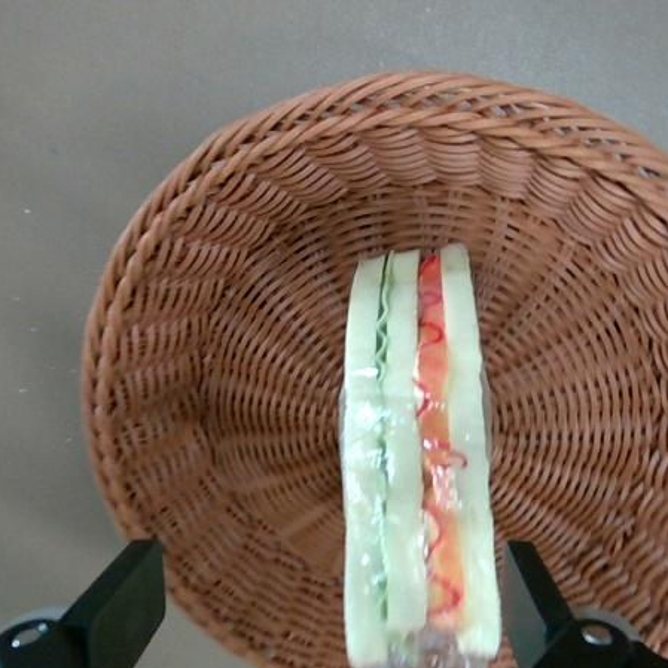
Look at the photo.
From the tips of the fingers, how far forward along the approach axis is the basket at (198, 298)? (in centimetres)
11.5
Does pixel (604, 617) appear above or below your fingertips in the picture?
below
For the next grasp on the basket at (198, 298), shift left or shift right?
left
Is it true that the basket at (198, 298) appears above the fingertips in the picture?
yes
